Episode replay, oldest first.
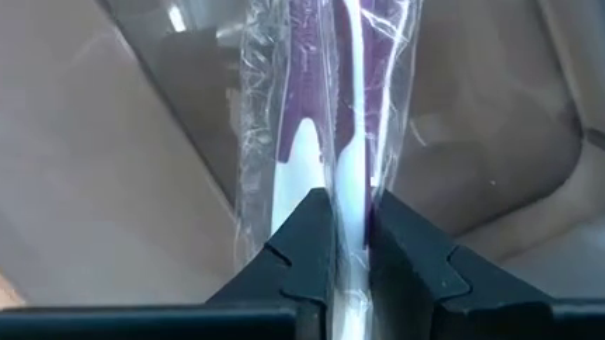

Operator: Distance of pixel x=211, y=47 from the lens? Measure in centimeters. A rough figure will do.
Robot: 14 cm
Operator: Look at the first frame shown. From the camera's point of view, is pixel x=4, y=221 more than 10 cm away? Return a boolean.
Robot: True
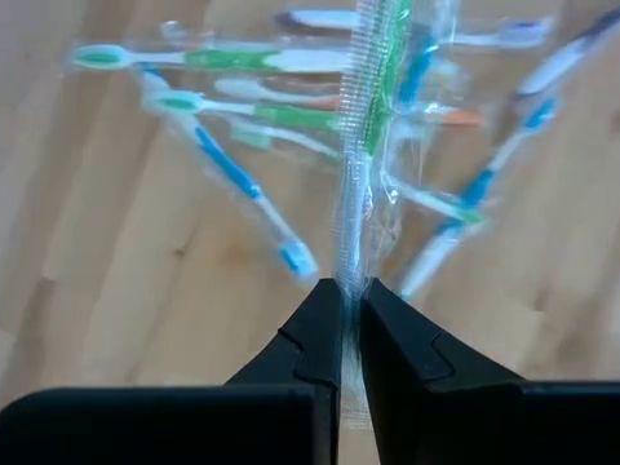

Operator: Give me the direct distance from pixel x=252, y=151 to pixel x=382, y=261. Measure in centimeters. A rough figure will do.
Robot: 12 cm
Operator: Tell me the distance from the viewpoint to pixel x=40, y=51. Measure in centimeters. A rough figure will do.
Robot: 28 cm
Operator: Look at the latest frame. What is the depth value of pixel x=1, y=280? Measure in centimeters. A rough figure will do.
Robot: 29 cm
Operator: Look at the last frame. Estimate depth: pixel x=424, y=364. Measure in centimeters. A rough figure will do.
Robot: 6 cm
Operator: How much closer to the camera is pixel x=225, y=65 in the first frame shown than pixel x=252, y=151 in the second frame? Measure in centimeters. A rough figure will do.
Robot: 14 cm
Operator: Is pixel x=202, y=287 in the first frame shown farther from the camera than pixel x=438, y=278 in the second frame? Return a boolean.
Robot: False
